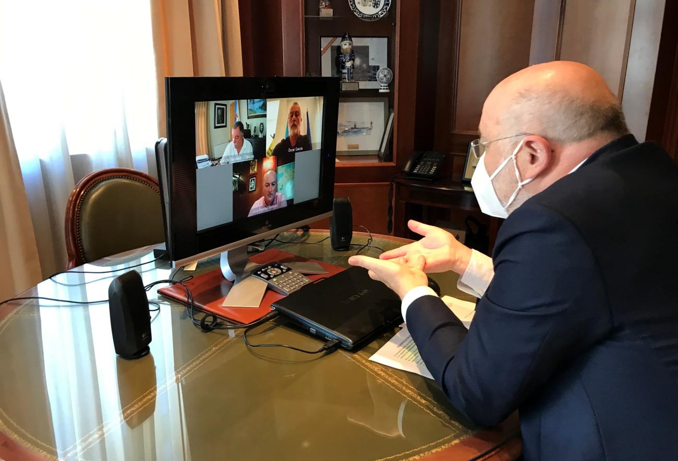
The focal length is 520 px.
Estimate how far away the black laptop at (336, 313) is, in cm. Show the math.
Edges: (272, 306), (401, 317)
Real size across the line of sight ≈ 30.7 cm
Size in pixels = √((401 − 272)² + (317 − 306)²) = 129 px
Depth = focal length × real size ÷ size in pixels = 520 × 30.7 ÷ 129 = 123.8 cm
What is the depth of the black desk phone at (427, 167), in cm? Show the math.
Edges: (404, 166), (443, 166)
Real size across the line of sight ≈ 19.8 cm
Size in pixels = 443 − 404 = 39 px
Depth = focal length × real size ÷ size in pixels = 520 × 19.8 ÷ 39 = 264.0 cm
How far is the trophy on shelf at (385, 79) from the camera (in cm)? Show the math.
Edges: (384, 67), (384, 92)
Real size across the line of sight ≈ 13.1 cm
Size in pixels = 92 − 67 = 25 px
Depth = focal length × real size ÷ size in pixels = 520 × 13.1 ÷ 25 = 272.5 cm
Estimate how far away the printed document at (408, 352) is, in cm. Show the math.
Edges: (369, 359), (475, 303)
Real size across the line of sight ≈ 25.3 cm
Size in pixels = √((475 − 369)² + (359 − 303)²) = 120 px
Depth = focal length × real size ÷ size in pixels = 520 × 25.3 ÷ 120 = 109.6 cm
